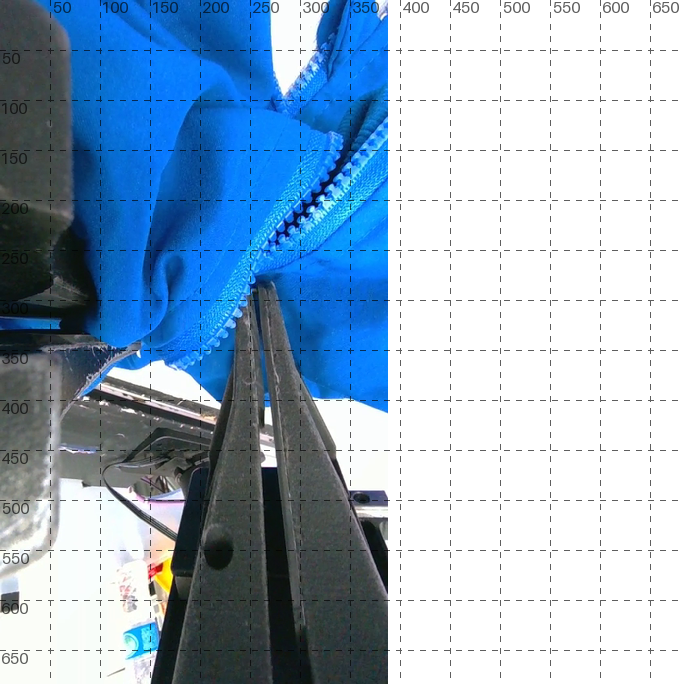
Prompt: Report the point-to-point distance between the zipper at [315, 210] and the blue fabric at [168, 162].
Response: about 3.9cm

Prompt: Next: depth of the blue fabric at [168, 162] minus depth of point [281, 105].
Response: about -5.6cm

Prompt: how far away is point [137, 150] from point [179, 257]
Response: about 2.6cm

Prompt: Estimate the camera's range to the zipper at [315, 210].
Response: about 8.9cm

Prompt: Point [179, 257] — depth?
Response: about 8.8cm

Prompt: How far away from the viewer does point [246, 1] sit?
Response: about 10.9cm

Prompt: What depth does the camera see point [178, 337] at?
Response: about 10.2cm

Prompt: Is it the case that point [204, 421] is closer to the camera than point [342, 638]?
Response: no

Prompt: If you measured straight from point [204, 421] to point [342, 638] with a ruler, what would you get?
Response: about 27.7cm

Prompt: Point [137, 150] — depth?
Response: about 7.7cm

